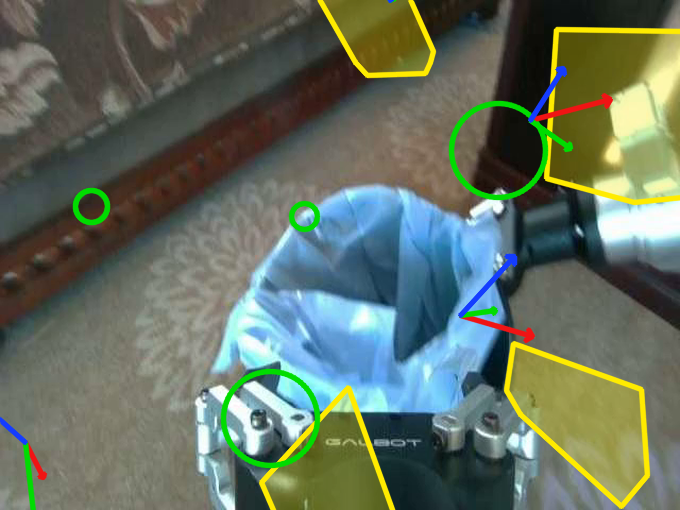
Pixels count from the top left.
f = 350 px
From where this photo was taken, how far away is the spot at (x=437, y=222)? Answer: Roughly 34.0 cm.
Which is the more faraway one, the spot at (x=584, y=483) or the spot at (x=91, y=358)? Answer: The spot at (x=91, y=358).
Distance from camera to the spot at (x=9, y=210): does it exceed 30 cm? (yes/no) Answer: Yes.
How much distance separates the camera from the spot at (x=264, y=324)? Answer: Roughly 29.5 cm.
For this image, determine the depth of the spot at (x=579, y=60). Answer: Roughly 52.6 cm.
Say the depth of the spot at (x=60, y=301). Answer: Roughly 67.0 cm.
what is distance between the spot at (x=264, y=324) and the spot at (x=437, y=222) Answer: Roughly 18.0 cm.
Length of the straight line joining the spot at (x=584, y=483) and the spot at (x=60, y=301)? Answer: Roughly 91.0 cm.
